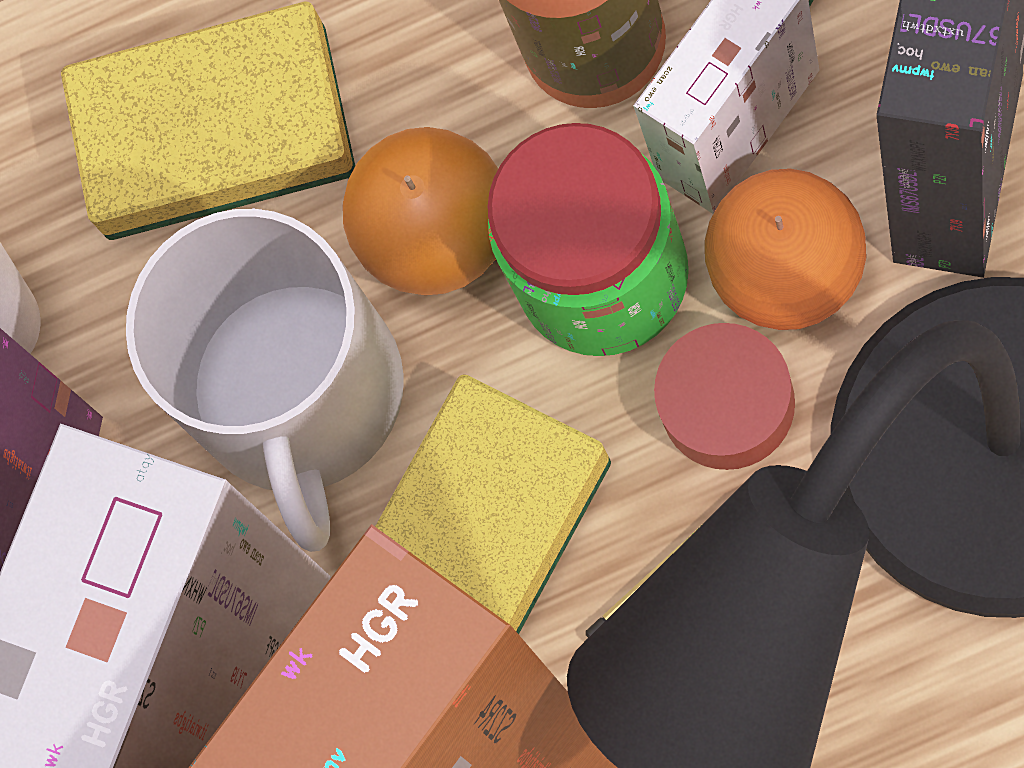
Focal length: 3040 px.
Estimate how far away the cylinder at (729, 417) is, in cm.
118.7
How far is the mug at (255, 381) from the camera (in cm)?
115.4
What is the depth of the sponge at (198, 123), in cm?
123.9
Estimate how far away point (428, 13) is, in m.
1.254
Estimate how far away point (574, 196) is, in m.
1.123
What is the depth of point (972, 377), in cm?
116.2
